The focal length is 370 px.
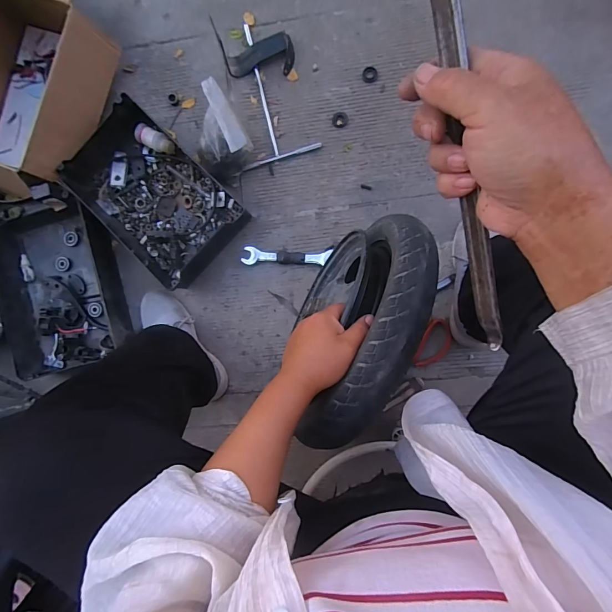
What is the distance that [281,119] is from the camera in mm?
747

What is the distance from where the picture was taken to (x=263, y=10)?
0.76 meters

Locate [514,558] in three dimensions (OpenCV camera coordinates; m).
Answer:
(0.108, 0.131, 0.191)

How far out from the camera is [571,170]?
0.17 m

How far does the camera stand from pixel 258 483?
320 millimetres

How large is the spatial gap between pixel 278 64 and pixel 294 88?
0.06m

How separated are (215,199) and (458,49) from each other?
588 millimetres

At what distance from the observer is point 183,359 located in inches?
25.16

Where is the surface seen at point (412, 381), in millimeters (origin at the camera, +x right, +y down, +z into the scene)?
(199, 141, 690)

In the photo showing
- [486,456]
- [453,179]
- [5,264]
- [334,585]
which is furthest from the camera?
[5,264]

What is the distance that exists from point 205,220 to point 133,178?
0.610 feet

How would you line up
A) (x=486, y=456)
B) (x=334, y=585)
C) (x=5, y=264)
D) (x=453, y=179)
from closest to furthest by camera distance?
(x=334, y=585) → (x=453, y=179) → (x=486, y=456) → (x=5, y=264)

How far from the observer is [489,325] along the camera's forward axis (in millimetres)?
277

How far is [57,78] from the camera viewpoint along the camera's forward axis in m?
0.67

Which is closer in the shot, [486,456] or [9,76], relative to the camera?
[486,456]

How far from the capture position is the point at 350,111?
2.408 ft

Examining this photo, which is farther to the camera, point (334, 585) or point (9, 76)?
point (9, 76)

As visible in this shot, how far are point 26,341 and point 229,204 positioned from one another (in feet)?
1.68

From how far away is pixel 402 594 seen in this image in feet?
0.64

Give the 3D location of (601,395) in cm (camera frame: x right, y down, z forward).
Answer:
(16.6, 5.0, 20.6)

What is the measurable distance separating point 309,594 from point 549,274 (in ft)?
0.73

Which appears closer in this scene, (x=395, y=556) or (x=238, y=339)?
(x=395, y=556)

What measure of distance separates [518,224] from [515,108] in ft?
0.20
